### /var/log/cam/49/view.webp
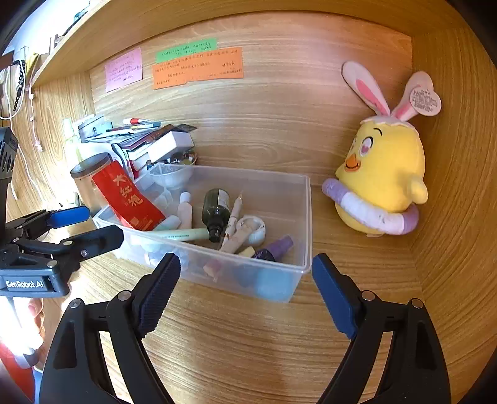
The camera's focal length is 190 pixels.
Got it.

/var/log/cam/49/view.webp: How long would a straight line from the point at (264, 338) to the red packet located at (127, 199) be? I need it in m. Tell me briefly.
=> Best guess: 0.247 m.
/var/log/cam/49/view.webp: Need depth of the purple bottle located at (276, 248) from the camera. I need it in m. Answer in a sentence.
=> Its depth is about 0.221 m.
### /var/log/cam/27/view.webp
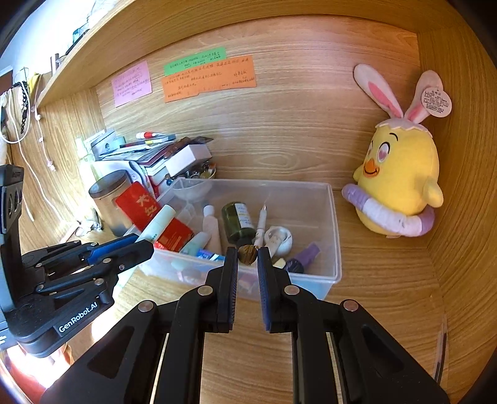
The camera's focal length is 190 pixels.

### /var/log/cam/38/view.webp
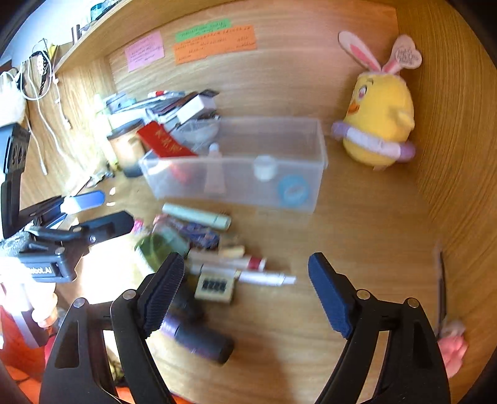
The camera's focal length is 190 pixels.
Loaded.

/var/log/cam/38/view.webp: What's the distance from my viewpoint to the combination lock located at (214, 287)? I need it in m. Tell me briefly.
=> Close to 0.162 m.
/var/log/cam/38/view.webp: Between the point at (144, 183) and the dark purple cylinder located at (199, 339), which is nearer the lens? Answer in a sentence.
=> The dark purple cylinder located at (199, 339) is in front.
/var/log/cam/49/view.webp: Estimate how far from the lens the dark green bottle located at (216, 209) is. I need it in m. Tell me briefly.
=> About 0.254 m.
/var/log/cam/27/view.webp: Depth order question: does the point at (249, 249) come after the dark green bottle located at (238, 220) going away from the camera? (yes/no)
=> no
